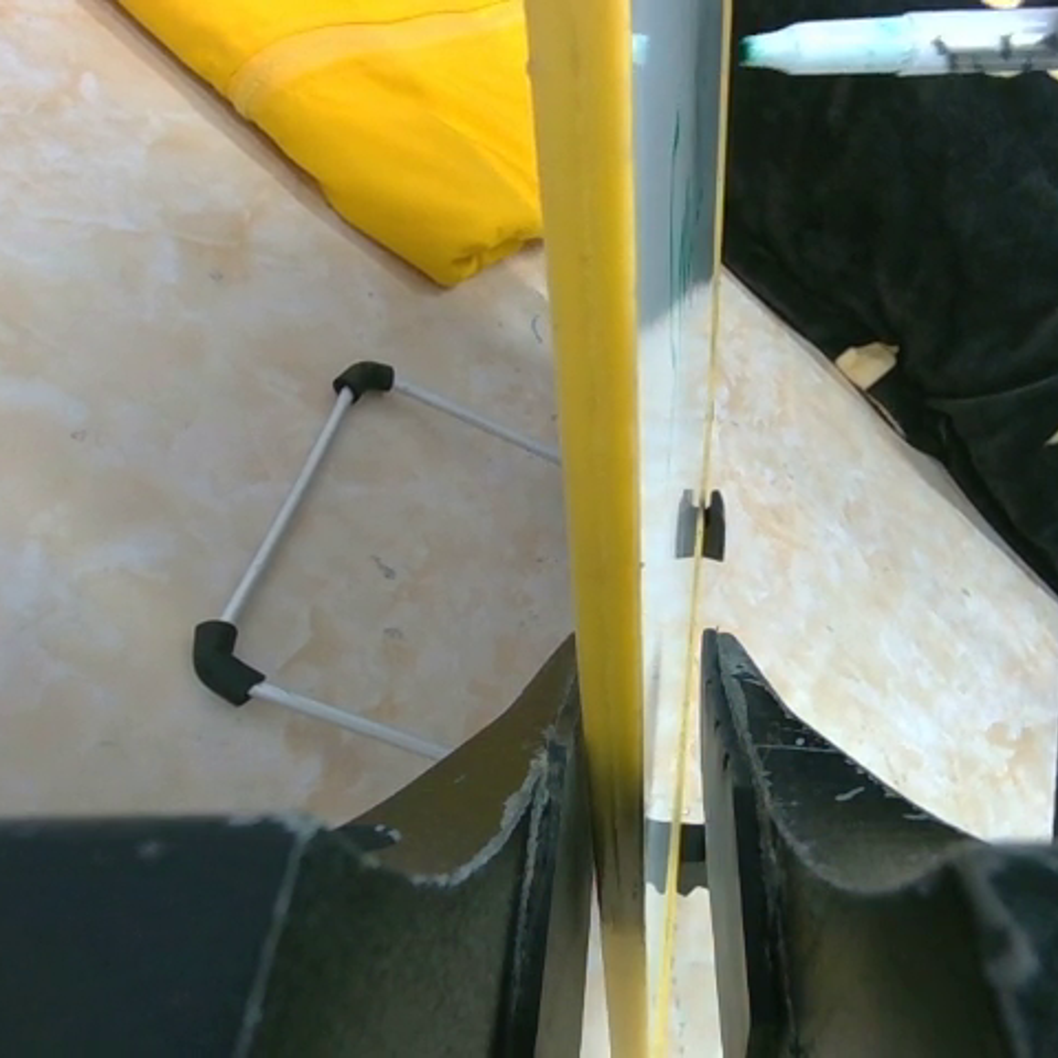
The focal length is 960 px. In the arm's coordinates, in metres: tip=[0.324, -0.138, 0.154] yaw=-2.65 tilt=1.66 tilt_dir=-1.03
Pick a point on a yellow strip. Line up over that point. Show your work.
Yellow strip: pixel (602, 133)
Going straight down, the gripper lands at: (336, 973)
Gap right in the image ≈ -0.049 m (as if seen from straight overhead; perspective puts the point's pixel right of the landing spot)
Gap up in the image ≈ -0.025 m (as if seen from straight overhead; perspective puts the point's pixel above the landing spot)
Image right, in the arm's axes = (cos(yaw), sin(yaw)) = (cos(-2.65), sin(-2.65)) = (-0.882, -0.472)
Image up, in the arm's axes = (-sin(yaw), cos(yaw)) = (0.472, -0.882)
Move = gap right × image right + gap up × image up = -0.049 × (-0.882, -0.472) + (-0.025) × (0.472, -0.882) = (0.031, 0.045) m
Goal = tip + move = (0.324, -0.138) + (0.031, 0.045) = (0.355, -0.093) m
Distance to move = √(0.031² + 0.045²) = 0.055 m
Lined up before moving (within 0.02 m)? 0.055 ≥ 0.02, so no
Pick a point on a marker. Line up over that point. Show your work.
Marker: pixel (926, 42)
Going straight down, the gripper lands at: (336, 973)
Gap right in the image ≈ 0.008 m
Gap up in the image ≈ 0.082 m
Image right, in the arm's axes = (cos(yaw), sin(yaw)) = (cos(-2.65), sin(-2.65)) = (-0.882, -0.472)
Image up, in the arm's axes = (-sin(yaw), cos(yaw)) = (0.472, -0.882)
Move = gap right × image right + gap up × image up = 0.008 × (-0.882, -0.472) + 0.082 × (0.472, -0.882) = (0.032, -0.076) m
Goal = tip + move = (0.324, -0.138) + (0.032, -0.076) = (0.356, -0.214) m
Distance to move = √(0.032² + (-0.076)²) = 0.082 m
Lined up before moving (within 0.02 m)? 0.082 ≥ 0.02, so no
